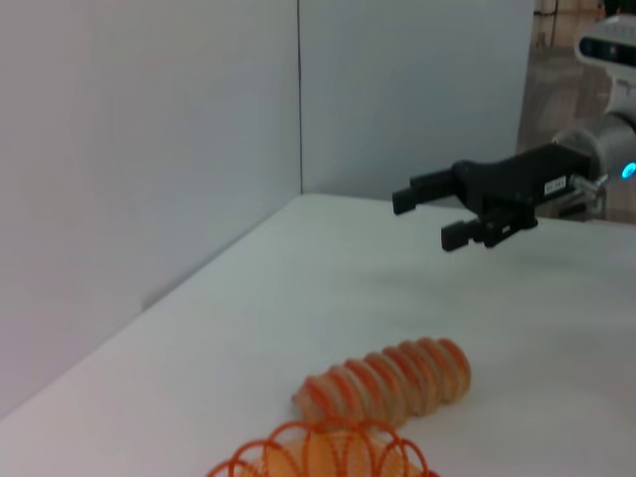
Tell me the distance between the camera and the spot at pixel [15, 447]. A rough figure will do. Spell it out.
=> Forty-three centimetres
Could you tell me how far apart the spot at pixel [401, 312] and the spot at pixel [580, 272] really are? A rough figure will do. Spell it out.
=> Twenty-one centimetres
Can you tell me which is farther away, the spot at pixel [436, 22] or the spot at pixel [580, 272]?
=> The spot at pixel [436, 22]
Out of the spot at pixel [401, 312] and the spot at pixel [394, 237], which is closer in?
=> The spot at pixel [401, 312]
